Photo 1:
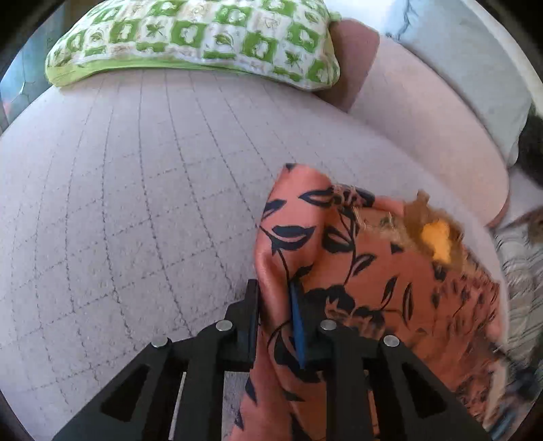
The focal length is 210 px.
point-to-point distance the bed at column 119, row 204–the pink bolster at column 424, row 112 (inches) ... 23
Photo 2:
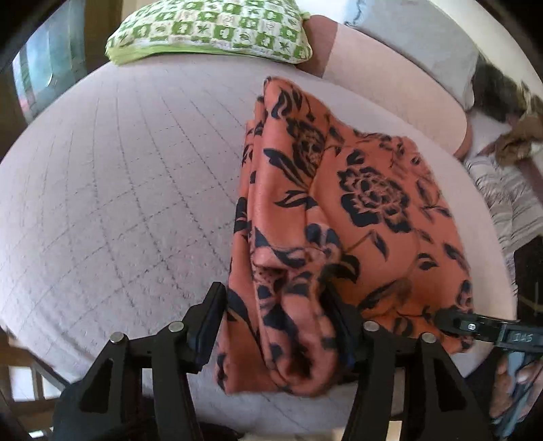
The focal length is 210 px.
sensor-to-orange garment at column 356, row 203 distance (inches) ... 6
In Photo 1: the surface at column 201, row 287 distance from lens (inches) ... 4
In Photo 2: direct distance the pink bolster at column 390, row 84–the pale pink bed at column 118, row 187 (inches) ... 27
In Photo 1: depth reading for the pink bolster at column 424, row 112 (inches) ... 13
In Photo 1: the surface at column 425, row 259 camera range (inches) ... 7
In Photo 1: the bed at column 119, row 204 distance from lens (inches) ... 5
